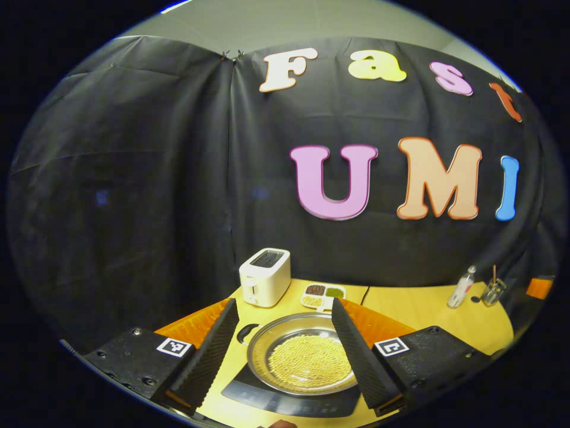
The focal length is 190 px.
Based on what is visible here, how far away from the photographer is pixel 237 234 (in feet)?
2.71

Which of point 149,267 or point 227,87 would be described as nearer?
point 149,267

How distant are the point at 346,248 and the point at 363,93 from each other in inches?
25.75

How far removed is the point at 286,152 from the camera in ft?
2.27

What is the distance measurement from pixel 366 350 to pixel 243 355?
1.503ft

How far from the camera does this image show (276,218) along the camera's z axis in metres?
0.75

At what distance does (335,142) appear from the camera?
0.60m

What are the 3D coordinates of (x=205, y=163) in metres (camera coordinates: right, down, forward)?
(-0.338, -0.244, 0.735)

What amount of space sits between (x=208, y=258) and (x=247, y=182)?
41.9 centimetres

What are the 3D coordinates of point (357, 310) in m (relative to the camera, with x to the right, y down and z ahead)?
(0.052, 0.077, 0.112)

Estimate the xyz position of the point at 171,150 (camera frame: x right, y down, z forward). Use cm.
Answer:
(-41.4, -26.5, 57.2)

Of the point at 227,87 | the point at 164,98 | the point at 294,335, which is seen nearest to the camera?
the point at 294,335

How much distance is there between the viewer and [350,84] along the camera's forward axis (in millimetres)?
519

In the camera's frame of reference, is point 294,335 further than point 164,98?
No

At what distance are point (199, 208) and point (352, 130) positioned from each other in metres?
0.67

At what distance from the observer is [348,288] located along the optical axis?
647 millimetres

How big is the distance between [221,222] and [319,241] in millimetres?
451

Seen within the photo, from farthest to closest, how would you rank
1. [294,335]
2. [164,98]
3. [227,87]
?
[227,87] > [164,98] > [294,335]

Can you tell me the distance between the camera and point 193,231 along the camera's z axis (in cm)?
70.4

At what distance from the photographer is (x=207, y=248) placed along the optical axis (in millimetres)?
770

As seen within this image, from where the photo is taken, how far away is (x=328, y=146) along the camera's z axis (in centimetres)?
61.2

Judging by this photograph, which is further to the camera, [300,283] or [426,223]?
[300,283]

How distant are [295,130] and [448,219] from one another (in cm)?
67.8
